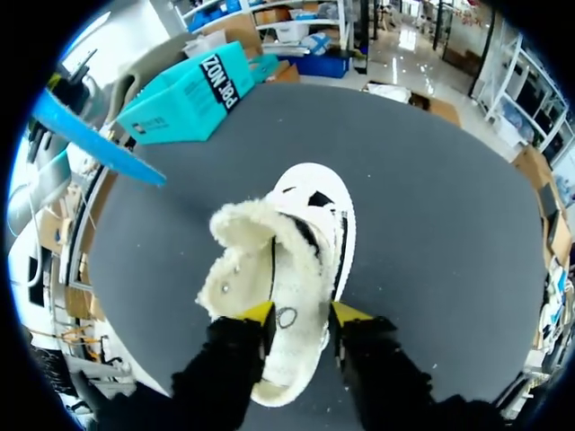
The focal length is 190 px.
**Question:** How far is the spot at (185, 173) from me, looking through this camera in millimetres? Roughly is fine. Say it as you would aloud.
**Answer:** Two hundred ninety-six millimetres.

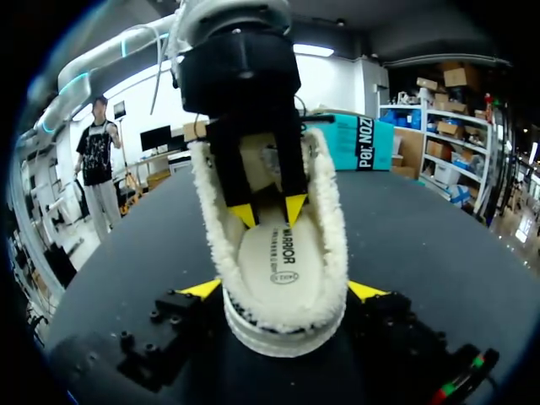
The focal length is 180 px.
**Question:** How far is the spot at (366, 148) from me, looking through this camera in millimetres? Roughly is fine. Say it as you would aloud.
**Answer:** Four hundred eight millimetres.

